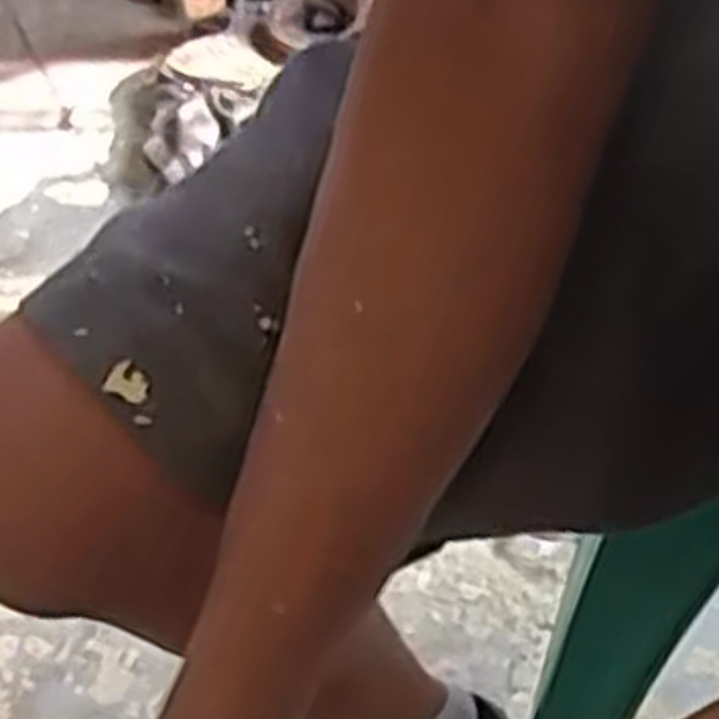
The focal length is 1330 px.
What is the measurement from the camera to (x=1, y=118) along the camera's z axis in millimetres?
1222

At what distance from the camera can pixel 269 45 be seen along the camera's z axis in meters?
1.24

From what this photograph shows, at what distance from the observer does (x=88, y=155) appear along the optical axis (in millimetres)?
1180

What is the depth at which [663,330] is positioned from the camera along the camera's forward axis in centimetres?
40.9

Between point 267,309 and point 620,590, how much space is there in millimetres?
287

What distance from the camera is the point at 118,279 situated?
0.40m

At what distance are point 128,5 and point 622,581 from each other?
91.4 cm

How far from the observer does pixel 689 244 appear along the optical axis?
1.340 feet

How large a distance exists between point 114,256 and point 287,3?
2.953 ft

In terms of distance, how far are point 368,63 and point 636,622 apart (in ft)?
1.15

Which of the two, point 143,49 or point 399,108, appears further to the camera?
point 143,49

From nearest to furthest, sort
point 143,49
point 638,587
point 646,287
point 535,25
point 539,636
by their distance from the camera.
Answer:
1. point 535,25
2. point 646,287
3. point 638,587
4. point 539,636
5. point 143,49

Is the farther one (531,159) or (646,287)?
(646,287)

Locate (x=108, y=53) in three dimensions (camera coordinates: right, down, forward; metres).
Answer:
(-0.233, -0.283, 1.267)

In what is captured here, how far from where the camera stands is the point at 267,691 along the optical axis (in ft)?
1.14

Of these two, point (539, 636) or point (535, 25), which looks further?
point (539, 636)

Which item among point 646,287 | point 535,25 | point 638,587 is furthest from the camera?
point 638,587

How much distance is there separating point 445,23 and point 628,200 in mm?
103

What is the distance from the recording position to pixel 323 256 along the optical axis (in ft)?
1.20

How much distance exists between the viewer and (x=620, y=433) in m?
0.41

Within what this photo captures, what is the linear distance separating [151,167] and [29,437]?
30.79 inches

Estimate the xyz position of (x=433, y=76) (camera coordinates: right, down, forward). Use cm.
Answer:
(1.9, -7.2, 34.6)

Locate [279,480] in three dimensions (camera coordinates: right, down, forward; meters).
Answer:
(-0.022, 0.033, 0.356)
